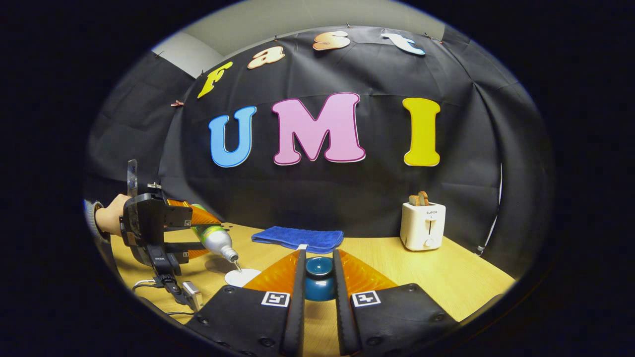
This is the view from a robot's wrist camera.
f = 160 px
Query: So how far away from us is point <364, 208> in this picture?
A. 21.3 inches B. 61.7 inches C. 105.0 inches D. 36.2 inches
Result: A
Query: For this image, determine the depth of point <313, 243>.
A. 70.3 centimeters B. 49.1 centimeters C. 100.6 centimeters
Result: B
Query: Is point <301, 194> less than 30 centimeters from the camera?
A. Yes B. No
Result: B
